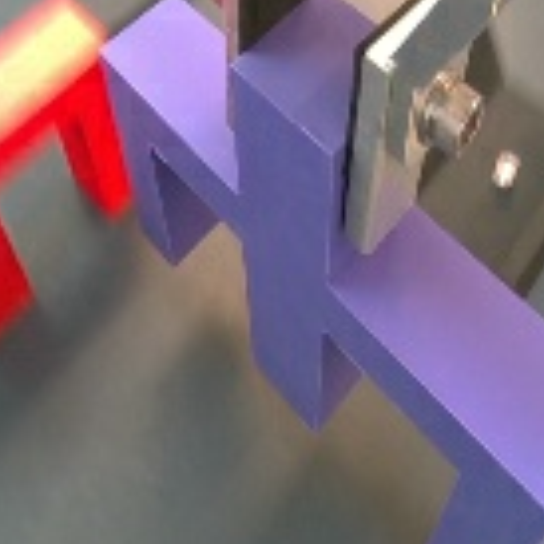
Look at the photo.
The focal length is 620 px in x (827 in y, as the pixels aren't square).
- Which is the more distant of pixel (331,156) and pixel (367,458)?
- pixel (367,458)
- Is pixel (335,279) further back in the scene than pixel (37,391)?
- no
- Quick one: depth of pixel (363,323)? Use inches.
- 6.3 in
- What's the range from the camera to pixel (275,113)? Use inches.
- 5.6 in
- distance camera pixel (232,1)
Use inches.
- 5.7 in
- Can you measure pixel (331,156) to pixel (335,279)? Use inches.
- 1.4 in
